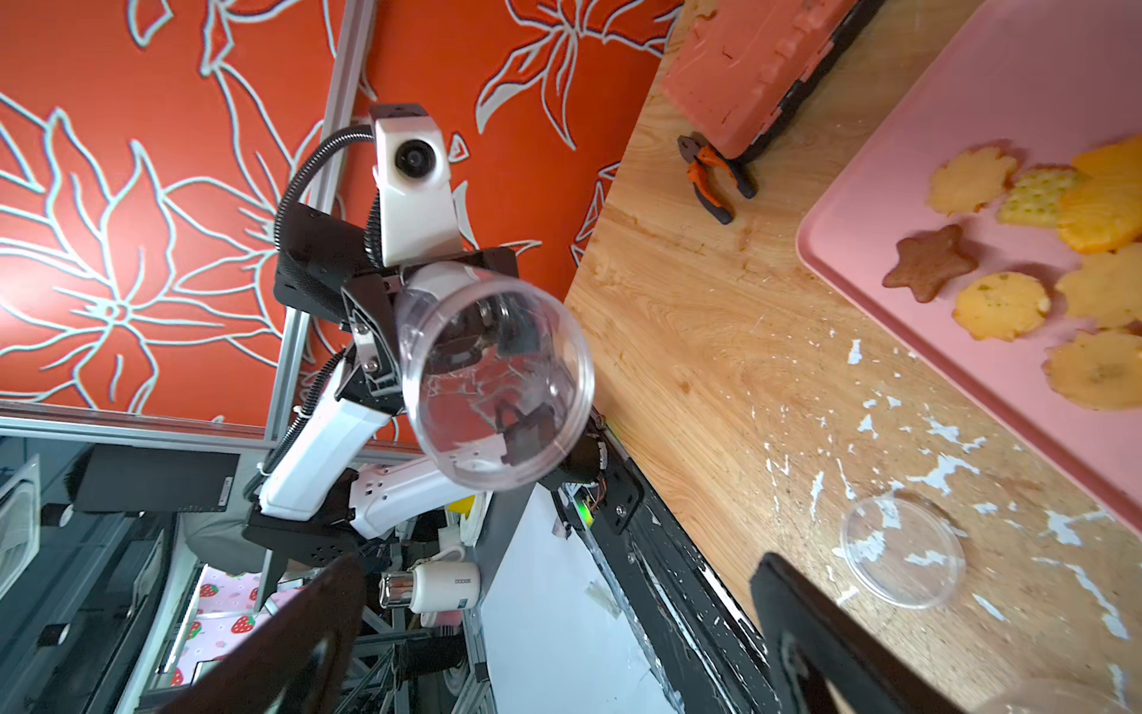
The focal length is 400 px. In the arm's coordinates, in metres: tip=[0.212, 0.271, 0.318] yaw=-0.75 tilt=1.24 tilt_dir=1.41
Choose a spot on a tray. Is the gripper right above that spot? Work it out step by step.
Tray: at (1032, 80)
Going straight down, the gripper lands at: (995, 564)
Gap right in the picture ≈ 0.111 m
Gap up in the picture ≈ 0.270 m
Picture right, in the arm's axes = (cos(yaw), sin(yaw)) = (cos(-0.75), sin(-0.75)) = (0.732, -0.682)
Picture up, in the arm's axes = (-sin(yaw), cos(yaw)) = (0.682, 0.732)
Move = gap right × picture right + gap up × picture up = 0.111 × (0.732, -0.682) + 0.270 × (0.682, 0.732) = (0.265, 0.122) m
New position = tip + move = (0.212, 0.271) + (0.265, 0.122) = (0.477, 0.393) m
Length of the move = √(0.265² + 0.122²) = 0.292 m
Lined up (within 0.02 m)? 0.292 ≥ 0.02, so no
